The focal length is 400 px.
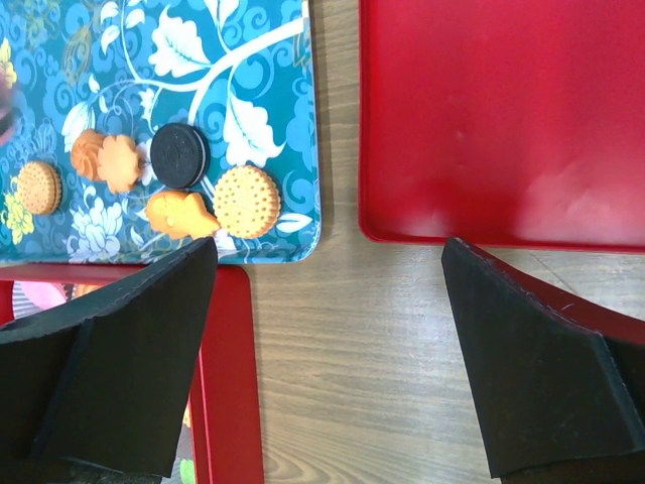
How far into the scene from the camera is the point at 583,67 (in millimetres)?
188

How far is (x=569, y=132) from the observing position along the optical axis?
0.633ft

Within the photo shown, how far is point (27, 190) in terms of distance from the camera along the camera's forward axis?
34.5 centimetres

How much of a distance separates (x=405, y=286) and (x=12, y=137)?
38.7 centimetres

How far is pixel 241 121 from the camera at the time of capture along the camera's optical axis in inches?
10.31

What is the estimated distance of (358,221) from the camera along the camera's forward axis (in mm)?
232

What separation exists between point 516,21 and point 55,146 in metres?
0.364

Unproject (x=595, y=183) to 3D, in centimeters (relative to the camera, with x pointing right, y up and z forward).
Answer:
(13.2, 3.1, 19.2)

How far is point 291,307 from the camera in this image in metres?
0.267

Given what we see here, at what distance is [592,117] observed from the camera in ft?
0.620

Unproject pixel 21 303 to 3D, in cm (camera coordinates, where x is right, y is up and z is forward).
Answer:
(-27.6, -5.2, 35.1)

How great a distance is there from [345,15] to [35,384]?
0.238m

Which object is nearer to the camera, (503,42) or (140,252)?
(503,42)

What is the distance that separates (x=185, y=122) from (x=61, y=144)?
0.141m

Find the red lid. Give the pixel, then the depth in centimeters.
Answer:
(504,112), 20.3 centimeters

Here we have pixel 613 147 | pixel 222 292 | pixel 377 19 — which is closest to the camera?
pixel 613 147

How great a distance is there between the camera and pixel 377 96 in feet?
0.748

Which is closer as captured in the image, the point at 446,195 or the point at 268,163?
the point at 446,195
